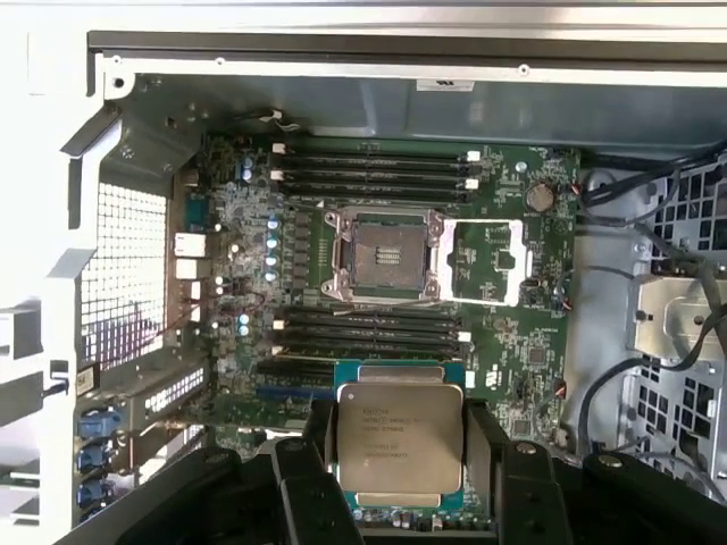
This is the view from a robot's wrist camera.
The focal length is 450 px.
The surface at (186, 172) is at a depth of 33.8 cm.
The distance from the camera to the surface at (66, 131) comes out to 21.5 cm.
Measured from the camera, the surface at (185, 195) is 35.0 cm away.
